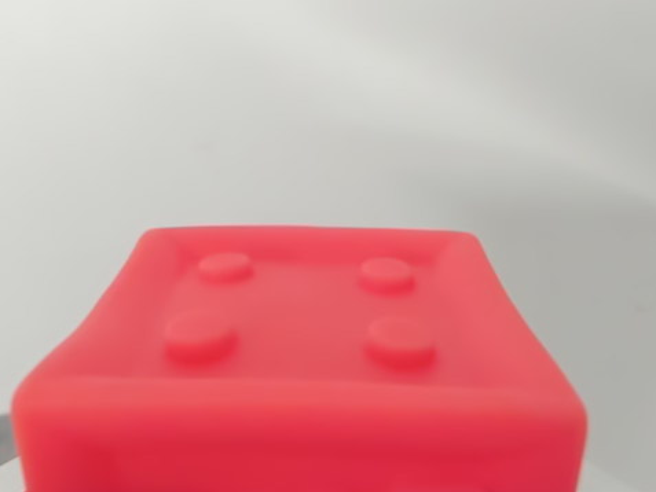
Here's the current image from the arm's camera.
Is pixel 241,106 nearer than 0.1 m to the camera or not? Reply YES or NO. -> NO
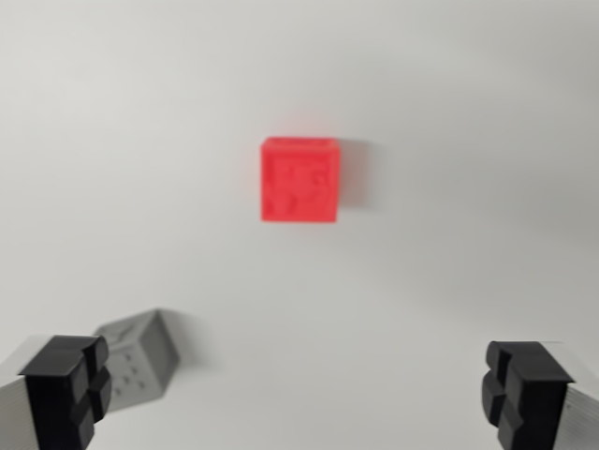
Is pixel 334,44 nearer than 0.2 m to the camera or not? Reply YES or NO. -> NO
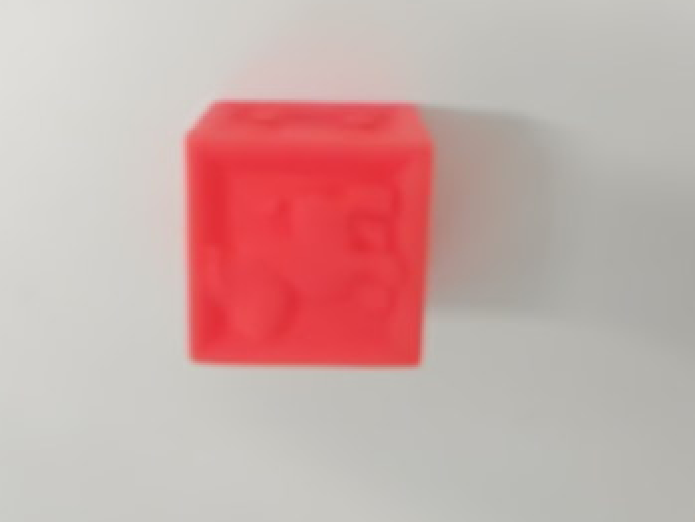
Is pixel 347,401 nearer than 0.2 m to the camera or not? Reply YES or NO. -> NO
